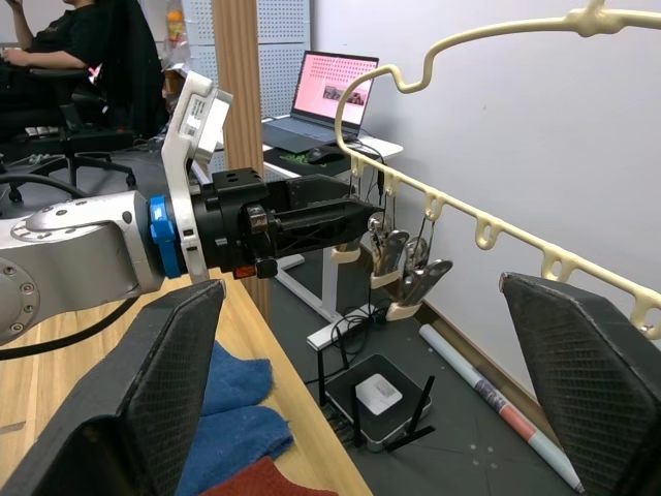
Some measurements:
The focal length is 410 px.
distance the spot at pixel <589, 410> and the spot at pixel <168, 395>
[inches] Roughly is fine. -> ~3 inches
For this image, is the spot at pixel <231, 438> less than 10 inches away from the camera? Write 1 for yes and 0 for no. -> 0
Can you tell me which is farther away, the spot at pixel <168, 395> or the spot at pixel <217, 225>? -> the spot at pixel <217, 225>
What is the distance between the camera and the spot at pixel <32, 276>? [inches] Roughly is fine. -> ~8 inches
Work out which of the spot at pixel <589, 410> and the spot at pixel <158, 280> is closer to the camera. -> the spot at pixel <589, 410>
